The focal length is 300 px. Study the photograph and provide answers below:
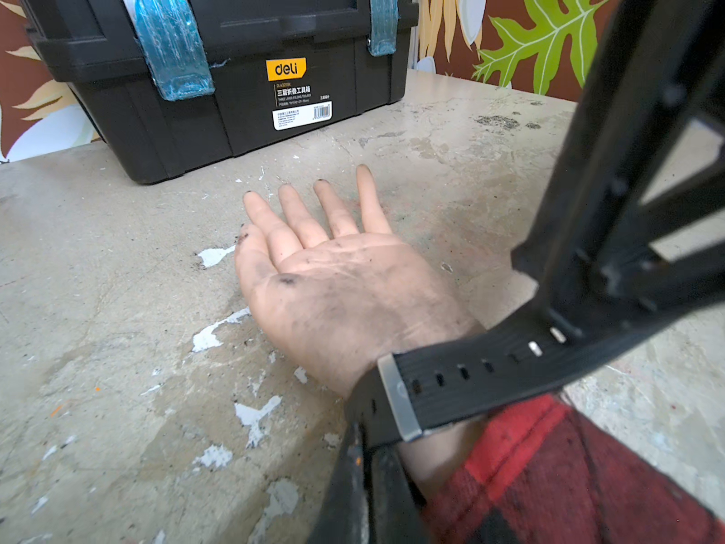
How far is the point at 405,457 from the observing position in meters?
0.094

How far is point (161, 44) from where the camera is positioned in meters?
0.249

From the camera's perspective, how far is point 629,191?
5.7 centimetres

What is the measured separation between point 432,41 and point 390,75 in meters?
0.345

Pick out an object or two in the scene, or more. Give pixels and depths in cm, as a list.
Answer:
- watch [454, 376]: 8.2 cm
- upturned palm [350, 292]: 11.9 cm
- desk [78, 329]: 18.7 cm
- metal buckle [401, 400]: 8.1 cm

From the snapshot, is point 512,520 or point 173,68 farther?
point 173,68

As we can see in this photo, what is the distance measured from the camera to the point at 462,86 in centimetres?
54.1

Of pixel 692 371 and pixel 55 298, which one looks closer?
pixel 692 371

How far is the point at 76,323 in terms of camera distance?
19.0cm

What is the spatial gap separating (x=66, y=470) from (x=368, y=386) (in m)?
0.143

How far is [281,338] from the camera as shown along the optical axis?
4.46 inches

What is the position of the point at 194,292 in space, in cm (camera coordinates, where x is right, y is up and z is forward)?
(-11.1, -1.3, 20.4)

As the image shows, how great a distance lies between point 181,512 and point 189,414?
0.038m

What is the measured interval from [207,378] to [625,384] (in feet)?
0.697

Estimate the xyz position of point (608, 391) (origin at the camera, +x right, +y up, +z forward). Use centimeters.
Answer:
(12.1, -5.5, 14.8)

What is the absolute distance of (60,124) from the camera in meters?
0.409

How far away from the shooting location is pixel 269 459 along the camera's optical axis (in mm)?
134

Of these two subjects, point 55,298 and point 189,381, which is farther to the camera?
point 55,298
